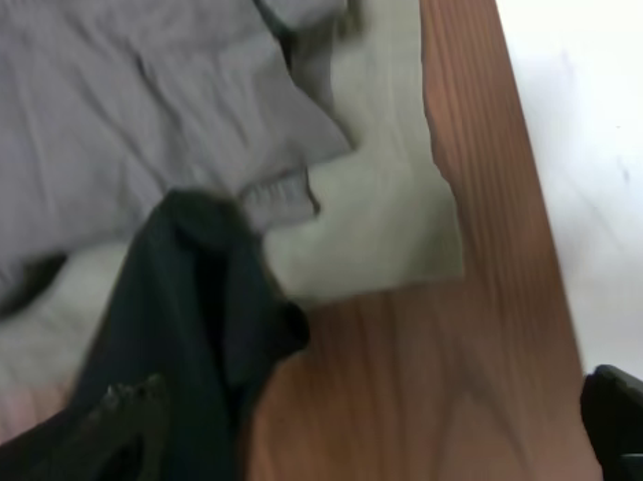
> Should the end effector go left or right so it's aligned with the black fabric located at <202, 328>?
Left.
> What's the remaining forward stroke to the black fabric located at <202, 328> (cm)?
Approx. 7.5 cm.
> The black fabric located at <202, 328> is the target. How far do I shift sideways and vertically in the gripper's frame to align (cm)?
Left 7.1 cm, down 4.1 cm.
